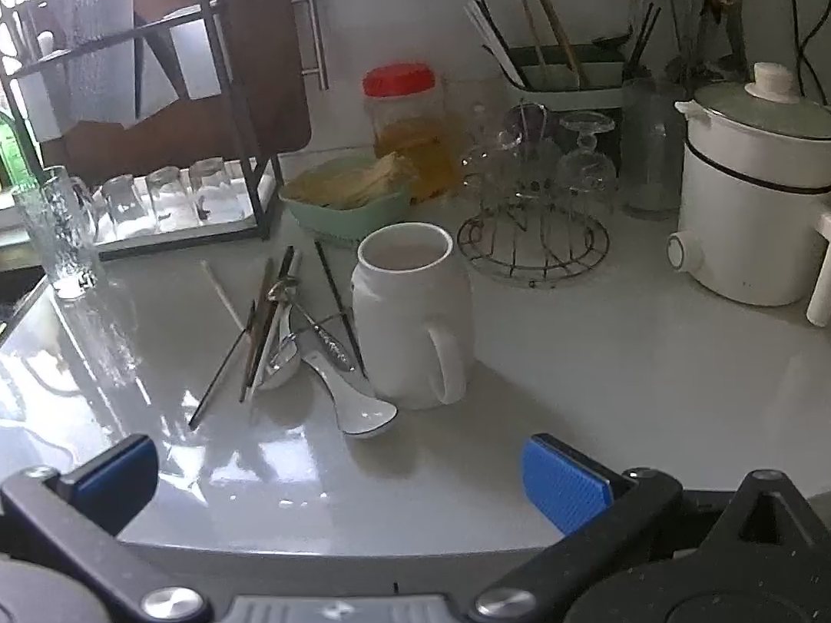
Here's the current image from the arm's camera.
<question>Numbering the items starting from the image's right edge, which gets number 1, the white cooker or the white mug?</question>
<answer>the white cooker</answer>
<question>If the white mug and the white cooker are sorted by x with reverse=True, which ends up last, the white mug or the white cooker?</question>
<answer>the white mug</answer>
<question>For a narrow frame that holds only half the photo, right or left, which half should go in so the part of the green utensil holder at x=562, y=74 is included?</question>
<answer>right</answer>
<question>In a left-to-right mirrored copy of this picture, which half holds the part of the green utensil holder at x=562, y=74: right or left?</question>
<answer>left</answer>
